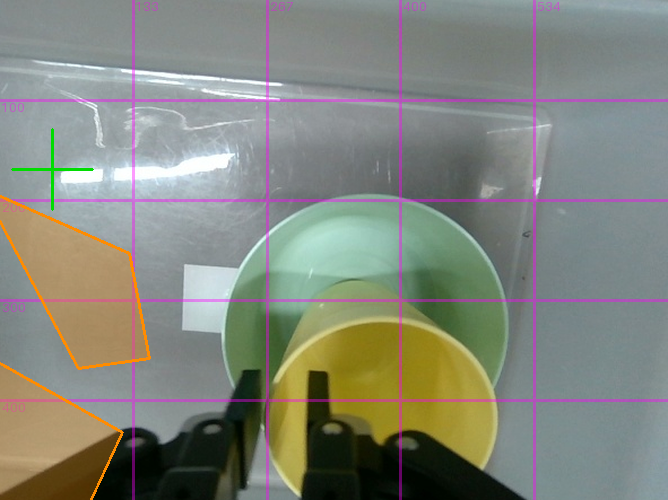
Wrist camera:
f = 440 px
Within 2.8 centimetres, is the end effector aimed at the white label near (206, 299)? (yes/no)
No

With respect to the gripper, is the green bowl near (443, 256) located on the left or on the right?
Right, no doubt.

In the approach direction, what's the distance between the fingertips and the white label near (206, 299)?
6.8 centimetres or so.

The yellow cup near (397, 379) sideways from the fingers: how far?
Should be 5.3 centimetres right.

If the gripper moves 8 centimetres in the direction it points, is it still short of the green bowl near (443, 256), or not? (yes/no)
No

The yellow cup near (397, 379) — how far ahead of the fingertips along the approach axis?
Something like 4.8 centimetres.

